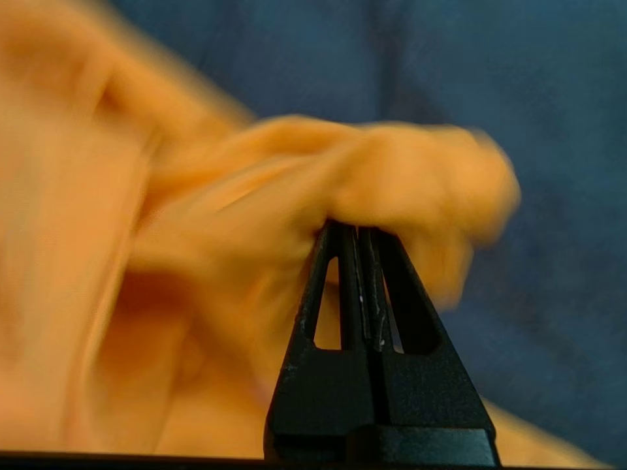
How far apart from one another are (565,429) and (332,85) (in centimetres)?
14.6

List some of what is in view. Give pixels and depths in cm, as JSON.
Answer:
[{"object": "sheet", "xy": [616, 162], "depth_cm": 14.8}]

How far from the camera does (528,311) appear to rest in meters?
0.148

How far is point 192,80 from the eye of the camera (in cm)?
14.9

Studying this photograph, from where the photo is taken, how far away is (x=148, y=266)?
0.419 feet

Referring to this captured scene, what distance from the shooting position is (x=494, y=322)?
149mm

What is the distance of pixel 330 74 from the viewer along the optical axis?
0.148m

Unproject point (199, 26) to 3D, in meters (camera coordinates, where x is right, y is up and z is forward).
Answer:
(-0.041, 0.075, 0.150)

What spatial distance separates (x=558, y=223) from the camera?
0.486ft

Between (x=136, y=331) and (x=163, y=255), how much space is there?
1.11 inches

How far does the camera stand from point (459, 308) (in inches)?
5.88

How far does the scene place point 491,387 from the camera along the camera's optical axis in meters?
0.148

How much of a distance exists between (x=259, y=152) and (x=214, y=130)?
0.018 meters

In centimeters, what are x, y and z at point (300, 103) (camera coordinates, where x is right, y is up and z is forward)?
(-0.4, 4.6, 14.7)

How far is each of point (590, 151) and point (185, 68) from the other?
147 millimetres
